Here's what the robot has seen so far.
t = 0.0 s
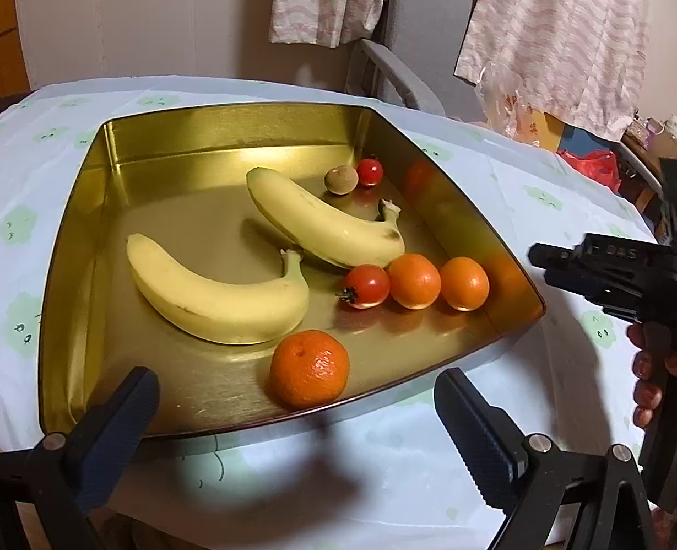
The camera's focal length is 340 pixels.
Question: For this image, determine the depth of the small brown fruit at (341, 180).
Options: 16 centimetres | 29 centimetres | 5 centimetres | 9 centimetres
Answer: 29 centimetres

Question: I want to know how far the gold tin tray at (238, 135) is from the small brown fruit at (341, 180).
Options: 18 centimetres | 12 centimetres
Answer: 12 centimetres

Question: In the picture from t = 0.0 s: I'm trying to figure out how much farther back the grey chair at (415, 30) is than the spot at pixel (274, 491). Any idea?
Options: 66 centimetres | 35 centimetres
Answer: 66 centimetres

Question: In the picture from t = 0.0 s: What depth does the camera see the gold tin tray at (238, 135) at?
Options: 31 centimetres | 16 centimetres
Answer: 31 centimetres

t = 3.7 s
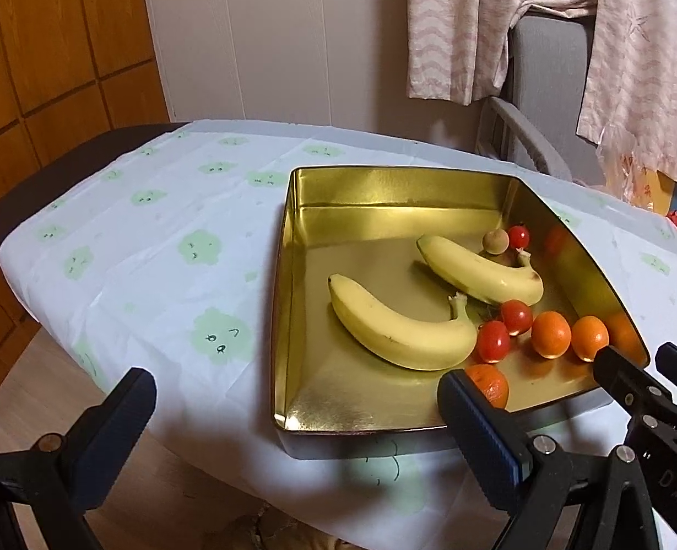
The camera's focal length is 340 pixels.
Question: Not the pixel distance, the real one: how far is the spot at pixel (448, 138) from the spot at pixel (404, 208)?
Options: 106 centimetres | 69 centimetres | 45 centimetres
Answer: 106 centimetres

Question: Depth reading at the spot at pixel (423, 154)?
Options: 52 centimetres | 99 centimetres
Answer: 52 centimetres

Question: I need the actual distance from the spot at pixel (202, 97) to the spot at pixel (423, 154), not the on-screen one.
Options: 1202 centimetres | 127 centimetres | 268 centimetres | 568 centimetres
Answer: 127 centimetres

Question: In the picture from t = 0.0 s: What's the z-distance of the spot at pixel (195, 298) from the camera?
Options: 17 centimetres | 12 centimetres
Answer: 17 centimetres

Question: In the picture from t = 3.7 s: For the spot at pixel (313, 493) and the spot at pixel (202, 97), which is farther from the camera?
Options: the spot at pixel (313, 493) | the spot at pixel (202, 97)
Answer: the spot at pixel (202, 97)

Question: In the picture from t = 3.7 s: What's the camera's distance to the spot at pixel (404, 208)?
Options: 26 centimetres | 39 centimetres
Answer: 39 centimetres

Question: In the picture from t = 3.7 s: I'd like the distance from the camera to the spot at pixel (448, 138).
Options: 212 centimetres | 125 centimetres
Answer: 125 centimetres

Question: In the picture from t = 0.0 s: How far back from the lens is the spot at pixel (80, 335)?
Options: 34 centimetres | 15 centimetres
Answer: 15 centimetres

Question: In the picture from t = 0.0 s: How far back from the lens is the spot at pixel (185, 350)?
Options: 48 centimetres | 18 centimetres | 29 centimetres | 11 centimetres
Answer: 18 centimetres

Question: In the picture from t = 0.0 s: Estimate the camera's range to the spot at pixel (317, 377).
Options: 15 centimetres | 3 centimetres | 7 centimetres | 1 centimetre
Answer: 15 centimetres

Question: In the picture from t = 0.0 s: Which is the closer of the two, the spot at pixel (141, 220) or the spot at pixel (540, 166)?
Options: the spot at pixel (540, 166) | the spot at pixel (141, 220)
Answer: the spot at pixel (141, 220)

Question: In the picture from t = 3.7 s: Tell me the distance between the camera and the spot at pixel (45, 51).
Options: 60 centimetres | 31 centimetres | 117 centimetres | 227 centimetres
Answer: 60 centimetres

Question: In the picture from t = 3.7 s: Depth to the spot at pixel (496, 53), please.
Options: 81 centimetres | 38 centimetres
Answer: 81 centimetres

